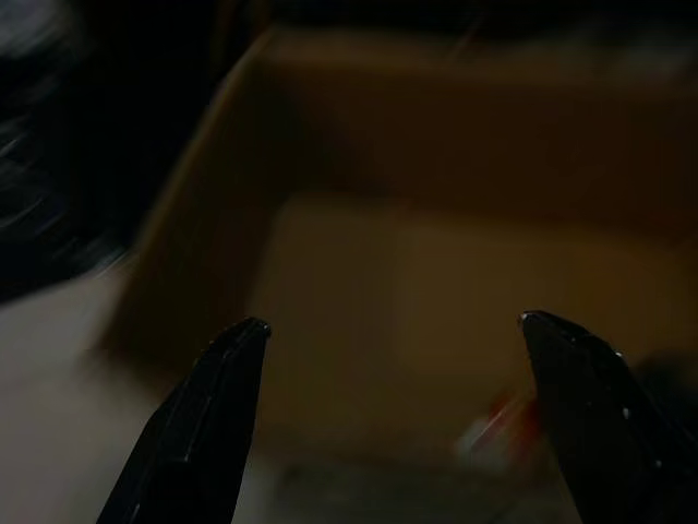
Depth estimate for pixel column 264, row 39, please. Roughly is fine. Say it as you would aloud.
Three hundred ninety-six millimetres.
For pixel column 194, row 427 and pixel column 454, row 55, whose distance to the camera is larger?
Pixel column 454, row 55.
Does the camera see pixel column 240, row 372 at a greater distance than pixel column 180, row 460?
Yep.
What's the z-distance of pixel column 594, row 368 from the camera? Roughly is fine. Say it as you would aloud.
Eighty millimetres.
